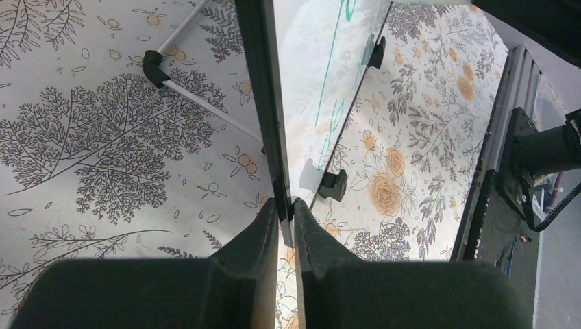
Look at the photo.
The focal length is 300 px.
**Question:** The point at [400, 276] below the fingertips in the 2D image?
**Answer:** Yes

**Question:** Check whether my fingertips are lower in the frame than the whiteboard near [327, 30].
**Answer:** Yes

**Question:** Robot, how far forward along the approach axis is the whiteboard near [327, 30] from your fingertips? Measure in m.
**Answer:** Roughly 0.018 metres

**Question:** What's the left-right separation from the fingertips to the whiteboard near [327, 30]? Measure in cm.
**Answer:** 1.4 centimetres to the right

